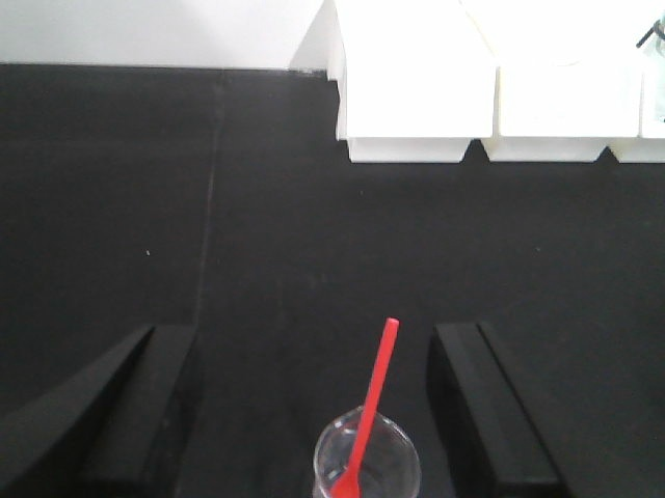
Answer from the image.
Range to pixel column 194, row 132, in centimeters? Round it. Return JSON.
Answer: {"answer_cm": 60}
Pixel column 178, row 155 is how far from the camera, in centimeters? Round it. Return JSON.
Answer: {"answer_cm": 57}
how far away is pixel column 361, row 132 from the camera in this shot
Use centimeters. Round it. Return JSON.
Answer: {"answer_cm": 52}
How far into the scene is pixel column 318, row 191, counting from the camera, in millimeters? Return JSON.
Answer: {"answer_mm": 542}
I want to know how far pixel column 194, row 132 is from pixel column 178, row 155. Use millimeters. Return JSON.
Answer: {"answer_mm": 46}
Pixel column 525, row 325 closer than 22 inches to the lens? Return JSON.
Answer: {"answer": true}
